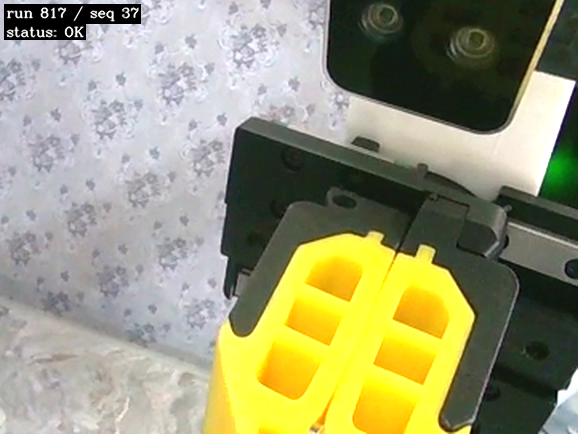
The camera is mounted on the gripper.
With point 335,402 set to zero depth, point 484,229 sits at 2.8 cm.
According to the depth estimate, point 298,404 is 11.5 cm from the camera.
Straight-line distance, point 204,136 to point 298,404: 60.8 cm.
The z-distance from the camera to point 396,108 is 14.5 cm.
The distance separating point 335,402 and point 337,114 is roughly 59.5 cm.
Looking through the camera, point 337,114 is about 69.2 cm away.
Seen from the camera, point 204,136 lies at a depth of 70.3 cm.
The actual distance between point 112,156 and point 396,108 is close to 61.2 cm.
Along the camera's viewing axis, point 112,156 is 71.2 cm out.
